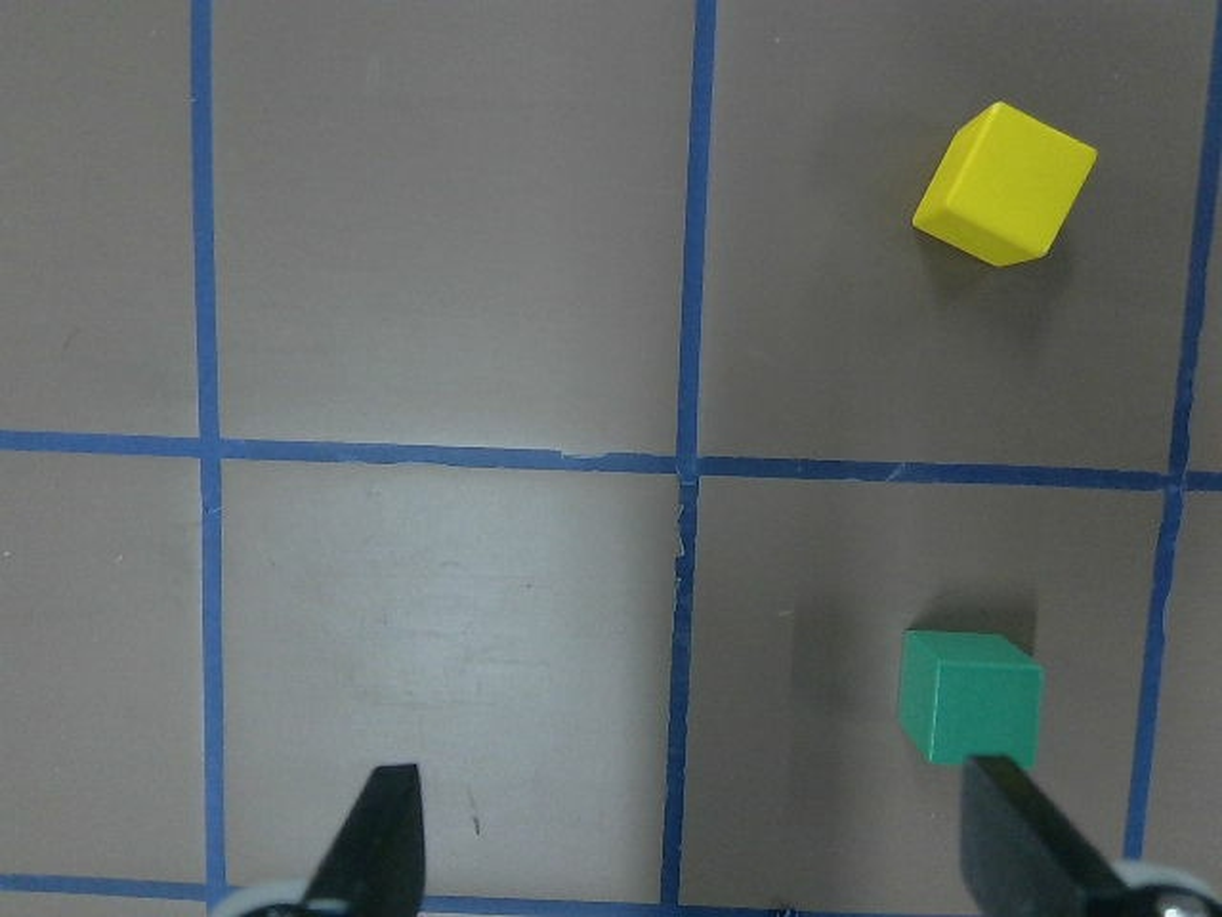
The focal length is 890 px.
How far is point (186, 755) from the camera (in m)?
0.463
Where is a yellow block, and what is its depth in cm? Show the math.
Pixel: (1012, 172)
Endpoints: (943, 157), (1064, 217)
Size in pixels = √((1064 - 943)² + (217 - 157)²) = 135 px
Actual size ≈ 6.1 cm
Distance = focal length × actual size / size in pixels = 890 × 6.1 / 135 = 40.2 cm
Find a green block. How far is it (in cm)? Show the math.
Pixel: (969, 686)
Endpoints: (900, 695), (1039, 702)
Size in pixels = √((1039 - 900)² + (702 - 695)²) = 139 px
Actual size ≈ 6.4 cm
Distance = focal length × actual size / size in pixels = 890 × 6.4 / 139 = 41.0 cm
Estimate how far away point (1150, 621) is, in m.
0.447
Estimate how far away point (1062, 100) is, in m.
0.419
